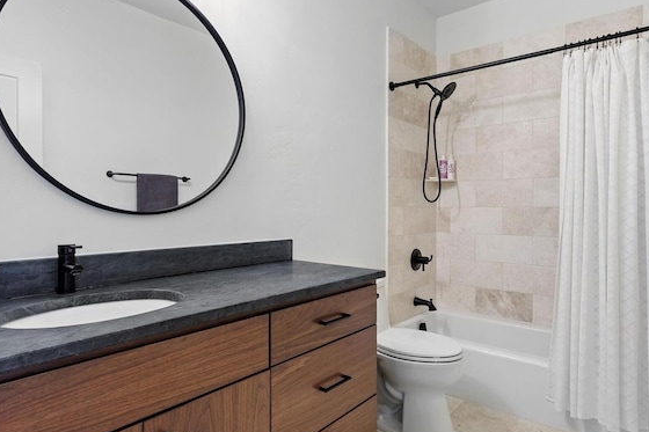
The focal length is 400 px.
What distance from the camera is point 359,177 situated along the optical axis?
2.29 meters

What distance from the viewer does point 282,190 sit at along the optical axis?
72.4 inches

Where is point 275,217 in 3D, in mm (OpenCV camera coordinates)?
(-218, 5, 1806)

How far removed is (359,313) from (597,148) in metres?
1.55

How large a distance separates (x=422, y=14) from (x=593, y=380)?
251 centimetres

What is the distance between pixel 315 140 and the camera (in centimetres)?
200

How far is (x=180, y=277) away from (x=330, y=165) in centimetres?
100

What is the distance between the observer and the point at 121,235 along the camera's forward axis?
4.37 ft

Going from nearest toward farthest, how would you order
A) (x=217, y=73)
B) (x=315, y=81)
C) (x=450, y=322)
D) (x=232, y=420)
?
(x=232, y=420)
(x=217, y=73)
(x=315, y=81)
(x=450, y=322)

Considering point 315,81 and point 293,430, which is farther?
point 315,81

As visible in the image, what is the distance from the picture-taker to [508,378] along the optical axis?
7.31 ft

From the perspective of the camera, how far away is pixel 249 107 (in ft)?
5.58

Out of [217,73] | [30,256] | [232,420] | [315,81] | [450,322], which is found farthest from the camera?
[450,322]

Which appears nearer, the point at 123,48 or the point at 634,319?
the point at 123,48

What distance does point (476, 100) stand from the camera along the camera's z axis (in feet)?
9.19

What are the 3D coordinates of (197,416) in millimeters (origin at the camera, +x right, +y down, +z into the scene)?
(-279, 443, 903)

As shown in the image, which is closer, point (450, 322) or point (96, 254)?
point (96, 254)

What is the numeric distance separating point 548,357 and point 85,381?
2.37 m

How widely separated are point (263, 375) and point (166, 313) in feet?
1.04

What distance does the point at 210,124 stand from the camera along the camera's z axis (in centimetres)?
157

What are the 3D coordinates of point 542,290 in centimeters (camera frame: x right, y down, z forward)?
(140, 47, 252)

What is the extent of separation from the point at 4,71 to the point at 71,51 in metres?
0.19

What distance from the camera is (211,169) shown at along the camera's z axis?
1560 mm
